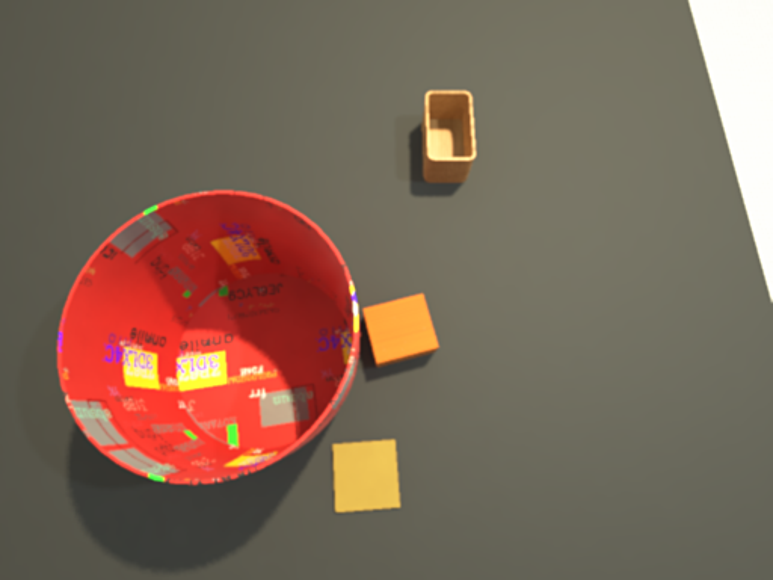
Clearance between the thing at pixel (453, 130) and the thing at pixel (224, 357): 6.6 inches
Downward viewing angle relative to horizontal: 74 degrees
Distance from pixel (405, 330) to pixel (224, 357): 7.2 inches
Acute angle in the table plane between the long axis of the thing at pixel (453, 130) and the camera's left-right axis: 90 degrees
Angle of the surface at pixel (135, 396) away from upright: 4 degrees
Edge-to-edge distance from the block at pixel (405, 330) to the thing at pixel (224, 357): 0.5 inches
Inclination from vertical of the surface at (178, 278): 5 degrees
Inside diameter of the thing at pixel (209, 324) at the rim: 7.7 inches
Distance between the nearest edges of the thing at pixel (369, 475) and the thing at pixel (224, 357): 0.8 inches
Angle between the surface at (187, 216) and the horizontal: 89 degrees
